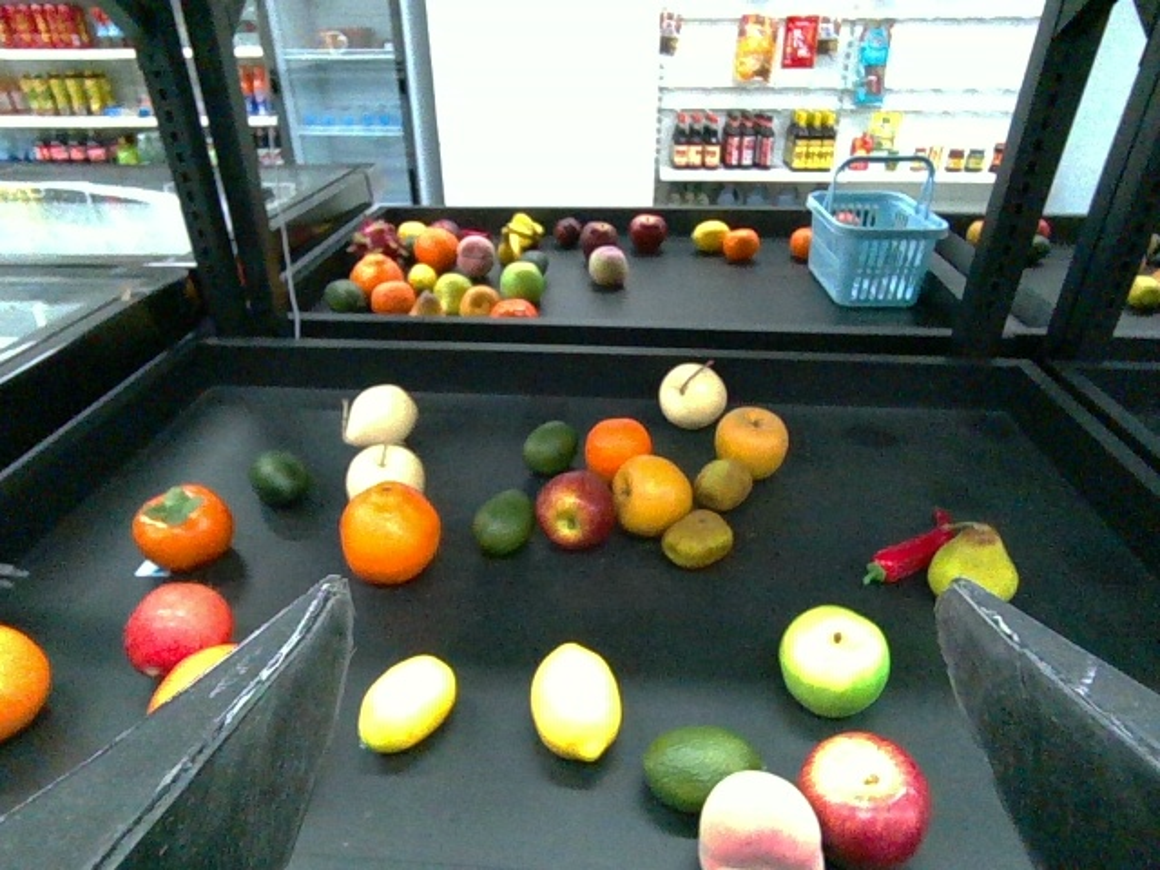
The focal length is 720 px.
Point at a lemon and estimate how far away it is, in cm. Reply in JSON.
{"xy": [573, 684], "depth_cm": 54.2}
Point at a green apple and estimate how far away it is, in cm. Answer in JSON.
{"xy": [836, 653], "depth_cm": 56.0}
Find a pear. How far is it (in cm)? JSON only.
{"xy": [976, 557], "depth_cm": 64.8}
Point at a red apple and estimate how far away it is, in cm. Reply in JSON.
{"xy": [867, 792], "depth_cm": 45.6}
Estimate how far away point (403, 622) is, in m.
0.671
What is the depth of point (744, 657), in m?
0.632
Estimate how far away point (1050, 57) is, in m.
0.832
